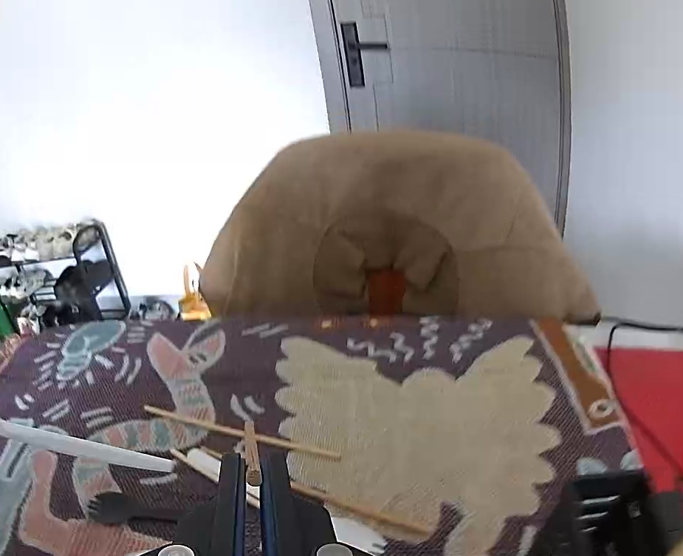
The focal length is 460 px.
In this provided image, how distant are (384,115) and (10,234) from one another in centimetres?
170.7

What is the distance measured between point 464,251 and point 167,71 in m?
1.385

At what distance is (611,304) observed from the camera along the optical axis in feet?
4.031

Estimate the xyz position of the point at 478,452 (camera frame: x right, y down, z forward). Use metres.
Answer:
(0.111, 0.128, 0.325)

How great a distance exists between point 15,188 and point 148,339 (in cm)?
183.1

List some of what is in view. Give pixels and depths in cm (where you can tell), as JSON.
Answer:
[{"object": "spoon", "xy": [36, 432]}, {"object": "black holder", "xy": [605, 554], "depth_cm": 16.8}, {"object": "shoe rack", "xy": [55, 273], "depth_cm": 180.3}, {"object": "patterned cloth", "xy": [390, 406], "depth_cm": 37.6}, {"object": "red mat", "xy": [678, 391]}, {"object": "tan cushioned chair", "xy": [398, 228], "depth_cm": 63.3}]

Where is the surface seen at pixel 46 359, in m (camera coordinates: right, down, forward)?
(-0.356, 0.091, 0.462)

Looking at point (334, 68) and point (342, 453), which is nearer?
point (342, 453)

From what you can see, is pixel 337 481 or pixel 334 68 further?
pixel 334 68

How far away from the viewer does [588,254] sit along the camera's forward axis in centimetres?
140.5

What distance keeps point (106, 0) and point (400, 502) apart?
1.827 metres

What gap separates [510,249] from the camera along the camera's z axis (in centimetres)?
54.4

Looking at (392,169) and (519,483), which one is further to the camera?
(392,169)

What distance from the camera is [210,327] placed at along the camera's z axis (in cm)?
50.4

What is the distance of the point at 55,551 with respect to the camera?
9.47 inches

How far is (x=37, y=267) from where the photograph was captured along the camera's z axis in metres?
1.805

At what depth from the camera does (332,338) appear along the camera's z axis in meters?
0.471

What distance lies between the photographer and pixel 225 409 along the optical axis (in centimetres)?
38.2
